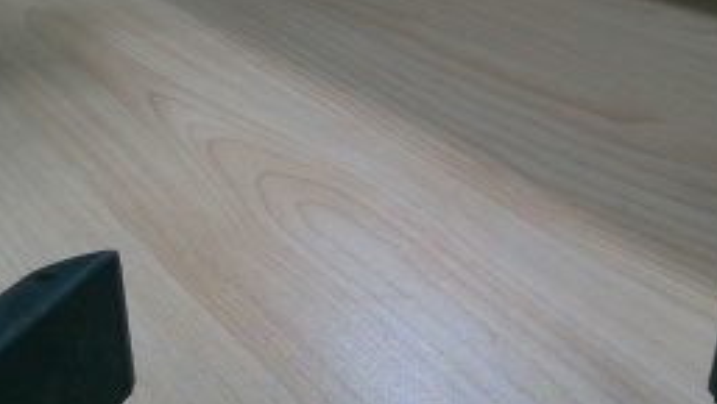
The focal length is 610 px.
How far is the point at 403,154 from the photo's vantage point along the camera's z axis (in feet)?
0.540

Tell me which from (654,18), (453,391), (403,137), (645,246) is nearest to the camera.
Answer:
(453,391)

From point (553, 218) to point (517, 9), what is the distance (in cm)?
12.9

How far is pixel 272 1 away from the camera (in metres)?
0.247

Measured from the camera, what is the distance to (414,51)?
0.214 meters

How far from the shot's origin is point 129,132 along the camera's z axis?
0.172m

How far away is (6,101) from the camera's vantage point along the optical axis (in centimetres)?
18.4

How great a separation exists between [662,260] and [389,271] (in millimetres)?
61

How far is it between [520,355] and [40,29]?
20.7 centimetres

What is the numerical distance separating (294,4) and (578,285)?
0.168m

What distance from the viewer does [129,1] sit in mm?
247

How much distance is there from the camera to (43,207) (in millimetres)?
145

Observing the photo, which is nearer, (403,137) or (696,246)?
(696,246)

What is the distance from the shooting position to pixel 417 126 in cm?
17.5

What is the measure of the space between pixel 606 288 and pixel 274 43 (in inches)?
5.65

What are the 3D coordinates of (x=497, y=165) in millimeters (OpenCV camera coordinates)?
(37, -10, 161)

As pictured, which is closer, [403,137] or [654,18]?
[403,137]

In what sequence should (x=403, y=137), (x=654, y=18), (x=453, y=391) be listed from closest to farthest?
(x=453, y=391) → (x=403, y=137) → (x=654, y=18)

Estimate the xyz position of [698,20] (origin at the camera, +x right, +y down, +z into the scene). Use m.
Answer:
(0.132, -0.070, 0.236)

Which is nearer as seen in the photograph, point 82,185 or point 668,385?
point 668,385

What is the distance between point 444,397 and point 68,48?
180 millimetres

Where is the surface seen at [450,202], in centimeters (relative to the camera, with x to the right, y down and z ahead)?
(2.3, 0.0, 14.9)

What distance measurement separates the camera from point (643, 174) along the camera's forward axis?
0.521 feet
